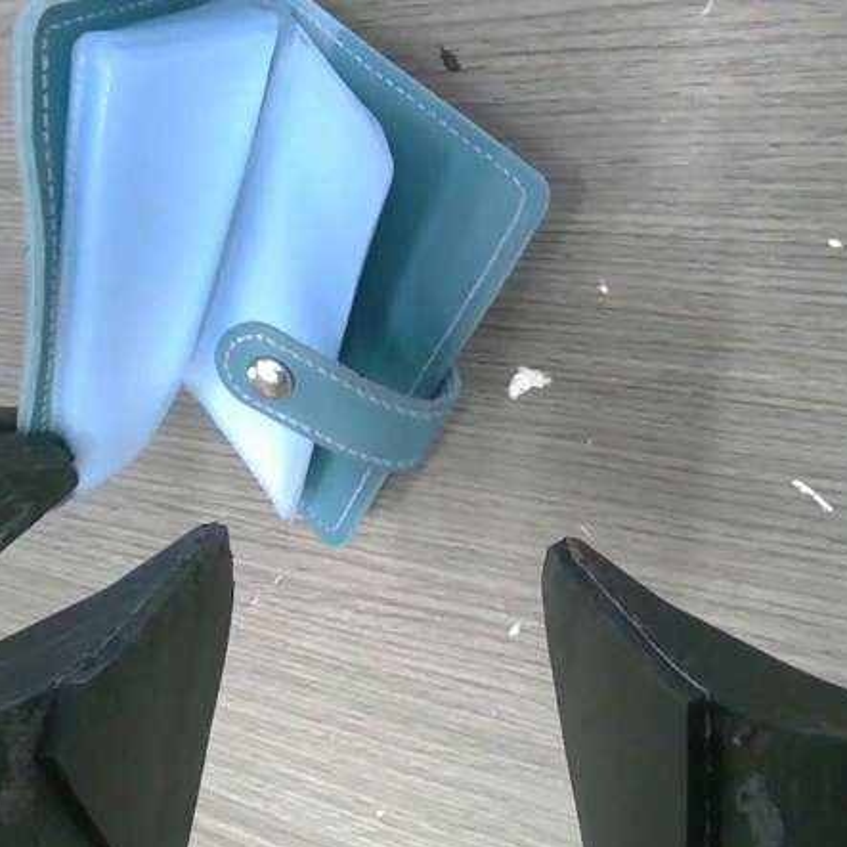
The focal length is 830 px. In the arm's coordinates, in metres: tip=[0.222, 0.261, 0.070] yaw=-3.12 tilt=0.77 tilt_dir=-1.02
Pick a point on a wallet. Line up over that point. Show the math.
Wallet: pixel (282, 218)
Going straight down, the gripper lands at: (498, 480)
Error right in the image ≈ -0.026 m
Error up in the image ≈ 0.059 m
Image right, in the arm's axes = (cos(yaw), sin(yaw)) = (cos(-3.12), sin(-3.12)) = (-1.000, -0.022)
Image up, in the arm's axes = (-sin(yaw), cos(yaw)) = (0.022, -1.000)
Move = error right × image right + error up × image up = -0.026 × (-1.000, -0.022) + 0.059 × (0.022, -1.000) = (0.027, -0.058) m
Goal = tip + move = (0.222, 0.261) + (0.027, -0.058) = (0.249, 0.203) m
Distance to move = √(0.027² + (-0.058)²) = 0.064 m
Already lined up (within 0.02 m)? 0.064 ≥ 0.02, so no
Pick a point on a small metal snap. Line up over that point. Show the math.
Small metal snap: pixel (270, 381)
Going straight down, the gripper lands at: (498, 480)
Error right in the image ≈ -0.027 m
Error up in the image ≈ 0.029 m
Image right, in the arm's axes = (cos(yaw), sin(yaw)) = (cos(-3.12), sin(-3.12)) = (-1.000, -0.022)
Image up, in the arm's axes = (-sin(yaw), cos(yaw)) = (0.022, -1.000)
Move = error right × image right + error up × image up = -0.027 × (-1.000, -0.022) + 0.029 × (0.022, -1.000) = (0.028, -0.028) m
Goal = tip + move = (0.222, 0.261) + (0.028, -0.028) = (0.250, 0.233) m
Distance to move = √(0.028² + (-0.028)²) = 0.040 m
Already lined up (within 0.02 m)? 0.040 ≥ 0.02, so no
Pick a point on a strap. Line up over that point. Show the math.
Strap: pixel (377, 425)
Going straight down, the gripper lands at: (498, 480)
Error right in the image ≈ -0.011 m
Error up in the image ≈ 0.019 m
Image right, in the arm's axes = (cos(yaw), sin(yaw)) = (cos(-3.12), sin(-3.12)) = (-1.000, -0.022)
Image up, in the arm's axes = (-sin(yaw), cos(yaw)) = (0.022, -1.000)
Move = error right × image right + error up × image up = -0.011 × (-1.000, -0.022) + 0.019 × (0.022, -1.000) = (0.011, -0.019) m
Goal = tip + move = (0.222, 0.261) + (0.011, -0.019) = (0.233, 0.242) m
Distance to move = √(0.011² + (-0.019)²) = 0.022 m
Already lined up (within 0.02 m)? 0.022 ≥ 0.02, so no
